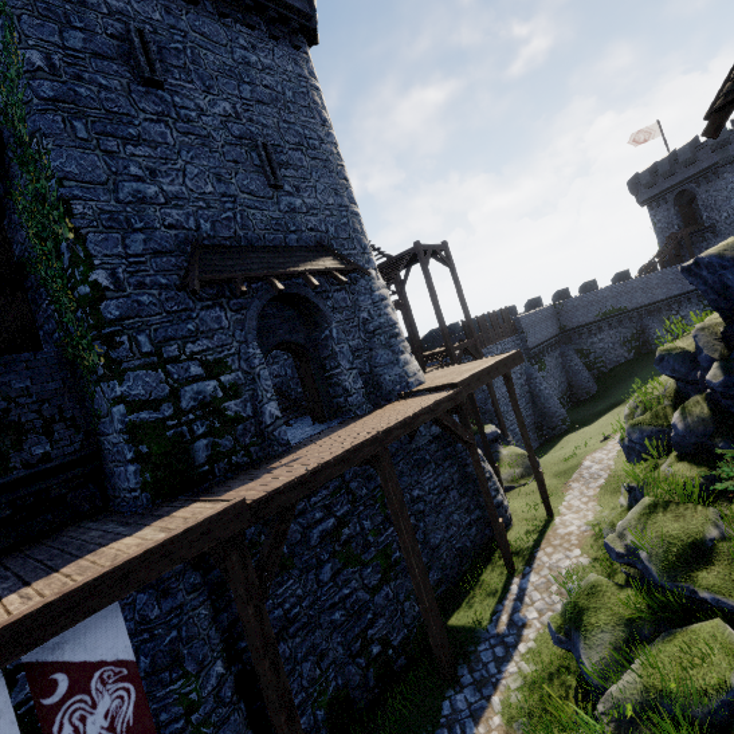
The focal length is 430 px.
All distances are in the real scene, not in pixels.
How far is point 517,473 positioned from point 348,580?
12854mm

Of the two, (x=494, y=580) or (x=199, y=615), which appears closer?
(x=199, y=615)

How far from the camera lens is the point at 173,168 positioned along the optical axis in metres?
10.7

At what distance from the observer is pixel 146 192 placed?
10.1 m

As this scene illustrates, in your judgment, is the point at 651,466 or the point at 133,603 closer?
the point at 133,603

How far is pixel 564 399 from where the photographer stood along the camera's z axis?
3651cm

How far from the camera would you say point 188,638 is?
8000 mm

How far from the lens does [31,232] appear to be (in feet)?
32.2

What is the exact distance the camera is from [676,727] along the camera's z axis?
5409mm

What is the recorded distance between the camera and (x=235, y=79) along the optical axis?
12741 millimetres

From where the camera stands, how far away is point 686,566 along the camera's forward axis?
24.3ft

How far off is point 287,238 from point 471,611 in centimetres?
1197

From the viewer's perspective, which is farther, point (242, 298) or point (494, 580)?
point (494, 580)

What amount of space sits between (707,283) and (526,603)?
9416 mm

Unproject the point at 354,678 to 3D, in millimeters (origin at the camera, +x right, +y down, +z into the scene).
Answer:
(-281, 7121, 10276)

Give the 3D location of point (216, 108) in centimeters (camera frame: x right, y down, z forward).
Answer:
(-435, -752, 1202)

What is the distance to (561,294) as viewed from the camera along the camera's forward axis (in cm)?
4264

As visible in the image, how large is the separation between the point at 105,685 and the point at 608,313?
139 ft

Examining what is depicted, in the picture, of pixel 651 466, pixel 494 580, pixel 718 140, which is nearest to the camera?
pixel 651 466

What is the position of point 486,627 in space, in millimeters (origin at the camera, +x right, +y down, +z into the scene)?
(3069, 6656, 11431)

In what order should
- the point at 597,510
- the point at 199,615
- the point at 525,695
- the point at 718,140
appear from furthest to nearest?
the point at 718,140 → the point at 597,510 → the point at 525,695 → the point at 199,615

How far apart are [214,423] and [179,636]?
4.17 metres

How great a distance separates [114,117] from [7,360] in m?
6.05
